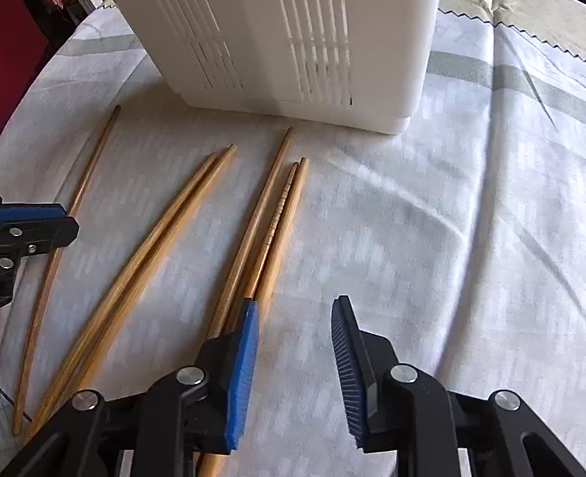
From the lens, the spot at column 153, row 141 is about 7.4 inches away.
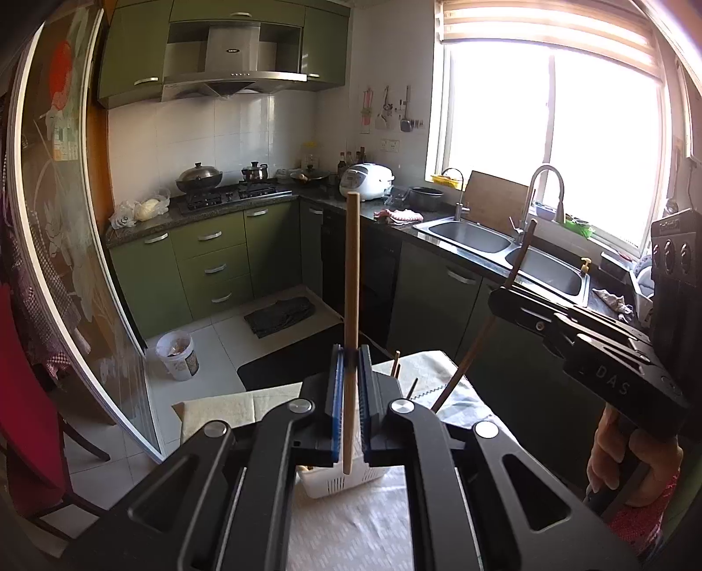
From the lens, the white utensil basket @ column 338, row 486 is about 12.0 inches away.
